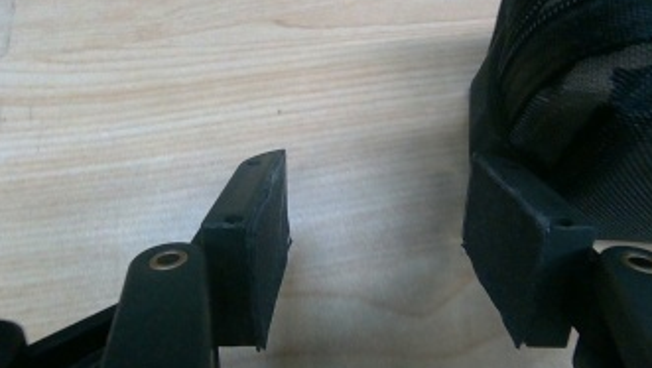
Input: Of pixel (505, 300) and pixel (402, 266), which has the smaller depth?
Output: pixel (505, 300)
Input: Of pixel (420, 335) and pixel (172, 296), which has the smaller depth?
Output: pixel (172, 296)
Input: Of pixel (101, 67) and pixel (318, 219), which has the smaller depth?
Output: pixel (318, 219)
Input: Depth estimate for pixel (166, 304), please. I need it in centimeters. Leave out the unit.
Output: 6.1
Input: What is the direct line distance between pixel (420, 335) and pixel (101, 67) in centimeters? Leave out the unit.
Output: 13.5
